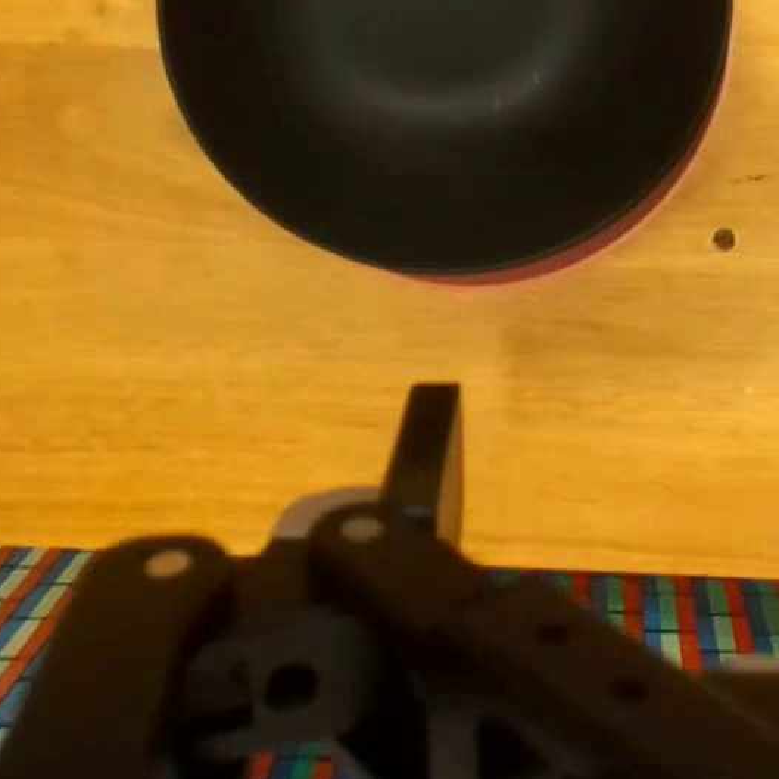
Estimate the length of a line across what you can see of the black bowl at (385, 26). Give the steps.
True size ~ 18.3 cm
Edges: (159, 26), (729, 26)
Size in pixels = 729 - 159 = 570 px
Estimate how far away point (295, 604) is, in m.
0.11
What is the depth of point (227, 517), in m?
0.48
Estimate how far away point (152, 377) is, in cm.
45.7
